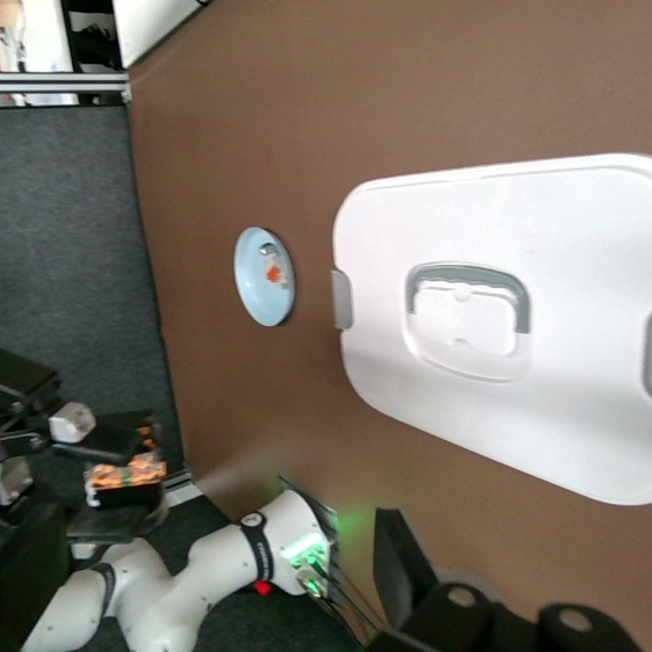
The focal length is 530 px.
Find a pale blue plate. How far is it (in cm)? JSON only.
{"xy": [264, 268], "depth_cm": 96.8}
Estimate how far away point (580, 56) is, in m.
0.455
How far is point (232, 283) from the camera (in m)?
1.121
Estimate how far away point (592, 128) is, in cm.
46.0
